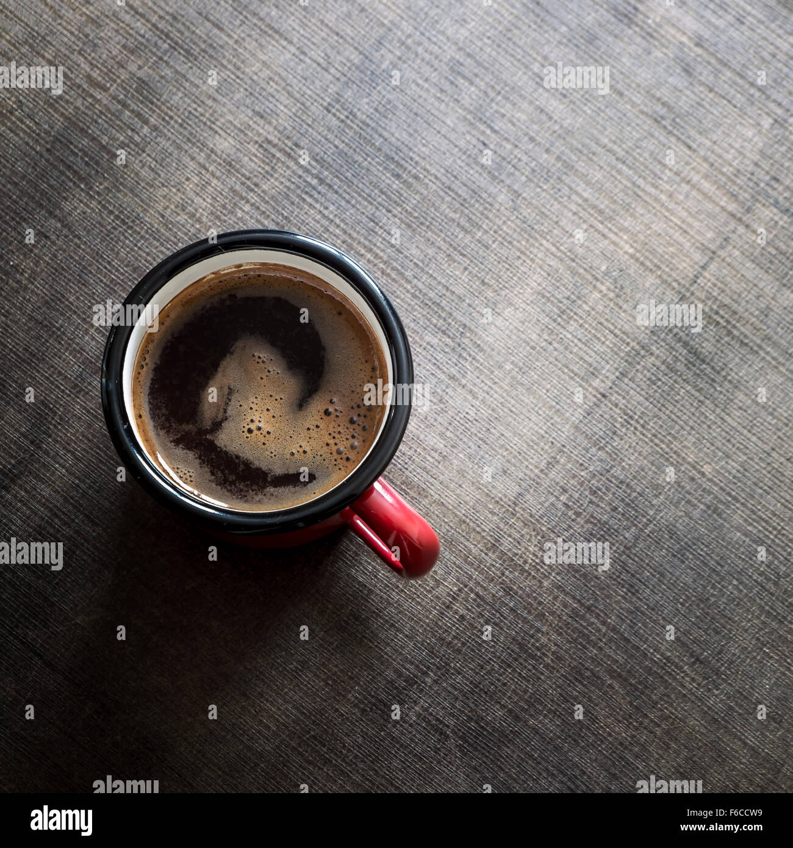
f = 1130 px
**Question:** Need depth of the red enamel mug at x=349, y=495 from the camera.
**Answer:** 0.309 m

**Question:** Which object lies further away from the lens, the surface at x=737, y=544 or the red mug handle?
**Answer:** the surface at x=737, y=544

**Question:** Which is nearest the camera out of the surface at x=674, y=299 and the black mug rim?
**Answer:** the black mug rim

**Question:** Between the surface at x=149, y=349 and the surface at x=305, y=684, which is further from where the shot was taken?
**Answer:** the surface at x=305, y=684

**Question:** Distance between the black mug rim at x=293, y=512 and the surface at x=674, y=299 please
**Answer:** 0.175 m

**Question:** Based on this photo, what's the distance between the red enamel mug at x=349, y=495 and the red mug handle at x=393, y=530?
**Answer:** 0.020 m

